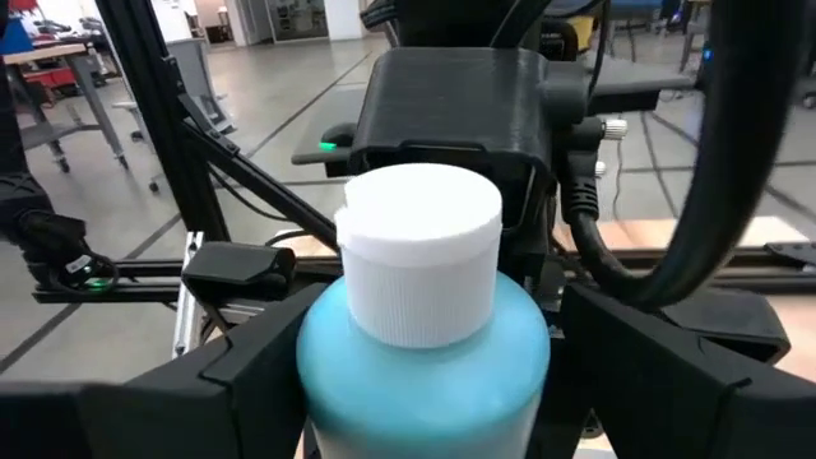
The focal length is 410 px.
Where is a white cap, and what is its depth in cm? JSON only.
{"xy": [422, 267], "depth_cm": 6.0}
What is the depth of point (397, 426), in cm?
6.5
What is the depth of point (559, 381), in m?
0.118
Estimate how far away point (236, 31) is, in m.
5.239
